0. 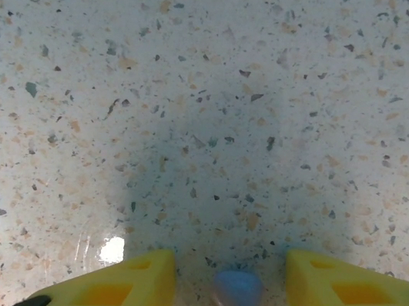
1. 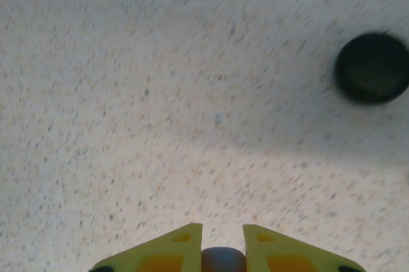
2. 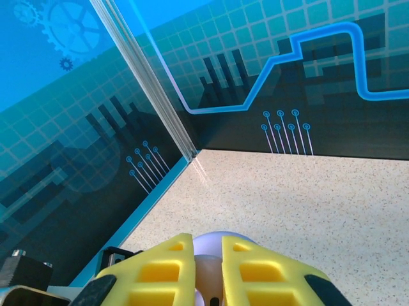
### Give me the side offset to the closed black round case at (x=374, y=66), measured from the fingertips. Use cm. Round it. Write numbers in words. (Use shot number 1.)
right ten centimetres

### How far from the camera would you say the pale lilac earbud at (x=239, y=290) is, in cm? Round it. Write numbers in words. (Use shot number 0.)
nine centimetres

